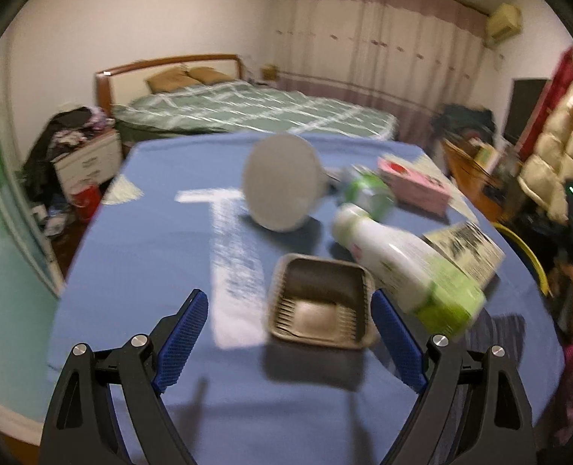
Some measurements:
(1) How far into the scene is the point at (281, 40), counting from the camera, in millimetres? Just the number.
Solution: 2518
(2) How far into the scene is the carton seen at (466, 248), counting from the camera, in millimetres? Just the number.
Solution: 198
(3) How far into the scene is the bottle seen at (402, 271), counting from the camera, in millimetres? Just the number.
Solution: 149
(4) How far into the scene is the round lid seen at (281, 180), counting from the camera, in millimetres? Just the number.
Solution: 218
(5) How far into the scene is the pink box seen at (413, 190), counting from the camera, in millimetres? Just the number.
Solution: 295
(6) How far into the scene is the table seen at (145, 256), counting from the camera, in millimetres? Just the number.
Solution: 192
